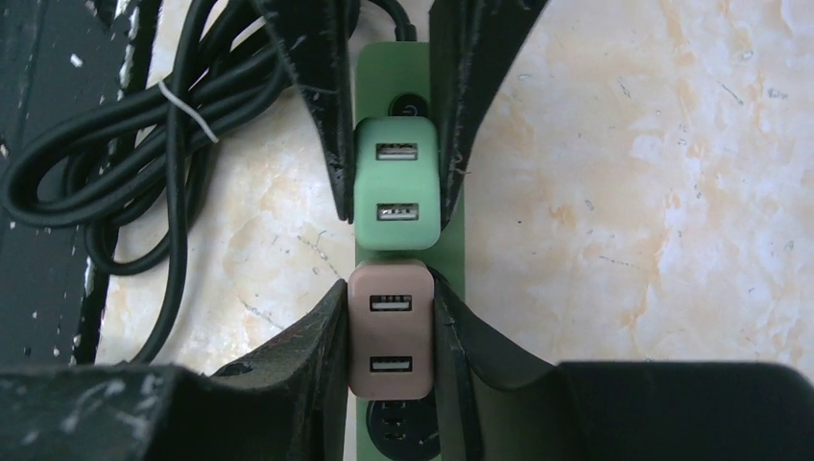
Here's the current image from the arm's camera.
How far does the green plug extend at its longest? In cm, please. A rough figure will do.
The longest side of the green plug is approximately 4 cm.

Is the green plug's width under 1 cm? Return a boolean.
False

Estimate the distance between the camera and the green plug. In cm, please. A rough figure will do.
The green plug has a depth from the camera of 12 cm.

